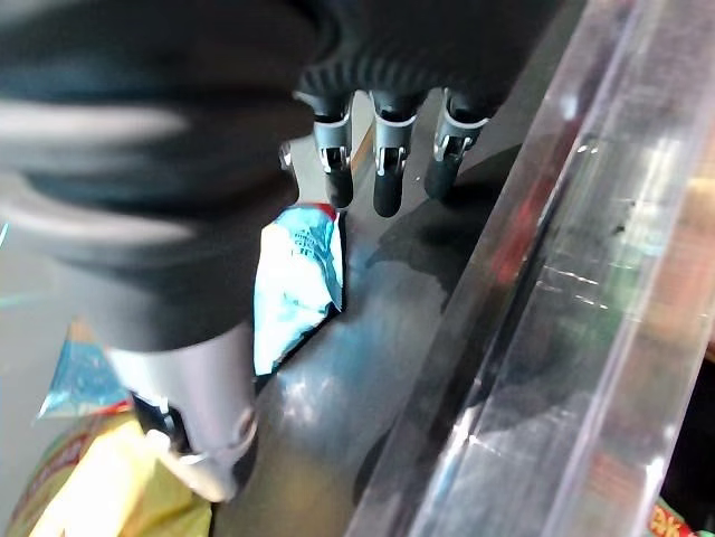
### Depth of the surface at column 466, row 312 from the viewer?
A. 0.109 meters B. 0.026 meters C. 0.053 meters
A

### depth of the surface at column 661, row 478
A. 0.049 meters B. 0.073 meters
B

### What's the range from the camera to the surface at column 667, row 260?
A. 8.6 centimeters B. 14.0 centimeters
A

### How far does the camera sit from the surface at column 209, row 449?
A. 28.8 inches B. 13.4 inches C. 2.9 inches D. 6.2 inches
C

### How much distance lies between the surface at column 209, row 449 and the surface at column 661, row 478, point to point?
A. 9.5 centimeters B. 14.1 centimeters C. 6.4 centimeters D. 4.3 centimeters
A

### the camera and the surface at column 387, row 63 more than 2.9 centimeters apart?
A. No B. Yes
B

